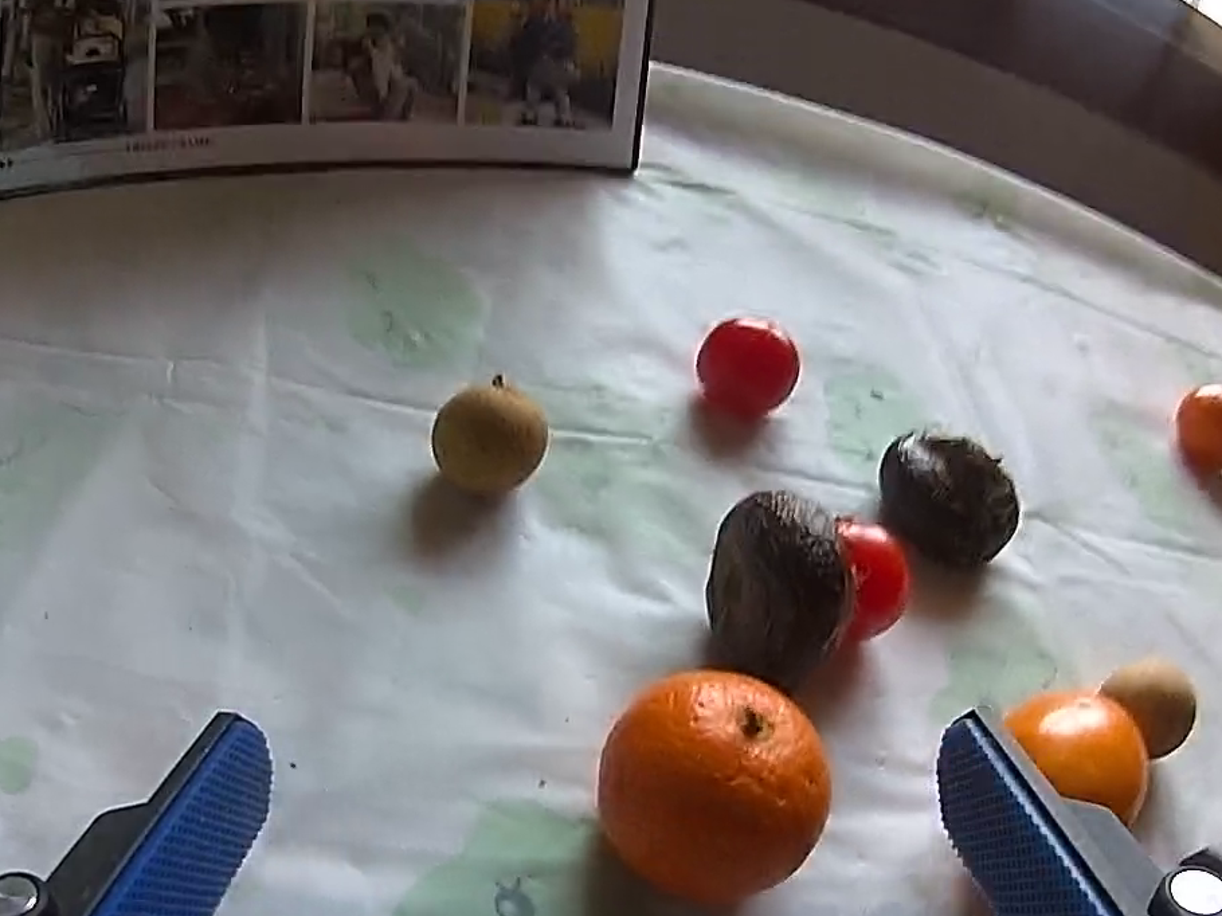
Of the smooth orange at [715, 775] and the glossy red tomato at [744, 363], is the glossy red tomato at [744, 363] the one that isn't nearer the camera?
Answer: yes
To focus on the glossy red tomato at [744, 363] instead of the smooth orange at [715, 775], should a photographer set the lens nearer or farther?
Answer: farther
